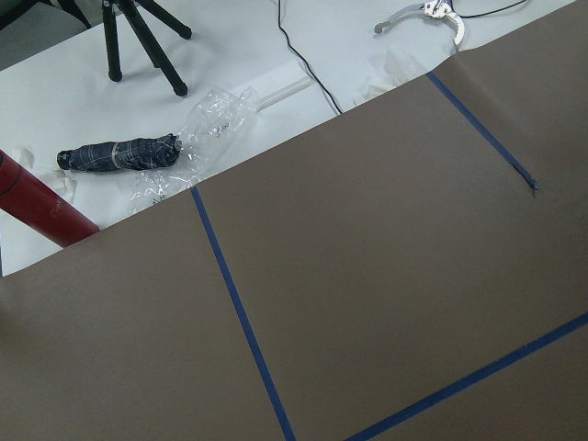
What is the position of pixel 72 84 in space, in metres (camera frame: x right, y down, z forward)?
(-0.508, -0.316, 0.975)

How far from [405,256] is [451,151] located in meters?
0.171

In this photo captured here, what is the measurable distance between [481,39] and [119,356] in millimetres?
823

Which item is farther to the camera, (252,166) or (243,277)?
(252,166)

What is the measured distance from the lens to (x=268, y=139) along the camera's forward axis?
2.599 feet

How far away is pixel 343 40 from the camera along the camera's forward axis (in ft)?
2.886

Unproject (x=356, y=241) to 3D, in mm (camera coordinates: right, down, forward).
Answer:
(80, 23, 548)

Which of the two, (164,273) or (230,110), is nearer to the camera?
(164,273)

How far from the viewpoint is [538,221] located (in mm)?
515

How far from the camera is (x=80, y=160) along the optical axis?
812mm

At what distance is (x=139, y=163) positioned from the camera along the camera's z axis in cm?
78.1

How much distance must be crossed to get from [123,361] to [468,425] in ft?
1.321

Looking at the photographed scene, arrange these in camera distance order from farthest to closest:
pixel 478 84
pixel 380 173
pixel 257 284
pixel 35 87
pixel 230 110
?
pixel 35 87
pixel 230 110
pixel 478 84
pixel 380 173
pixel 257 284

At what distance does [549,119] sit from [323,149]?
30.9 cm

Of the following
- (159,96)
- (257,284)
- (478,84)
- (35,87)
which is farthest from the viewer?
(35,87)

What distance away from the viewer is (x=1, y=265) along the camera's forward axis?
77.5 centimetres

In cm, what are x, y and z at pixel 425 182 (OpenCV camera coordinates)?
(17.5, -5.4, 56.9)

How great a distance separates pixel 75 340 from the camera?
0.558m

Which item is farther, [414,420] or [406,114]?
[406,114]

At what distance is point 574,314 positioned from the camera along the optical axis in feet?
1.509

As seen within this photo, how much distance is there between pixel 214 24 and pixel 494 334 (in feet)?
2.871

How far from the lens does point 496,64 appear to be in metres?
0.639

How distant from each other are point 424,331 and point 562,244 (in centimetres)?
19.3
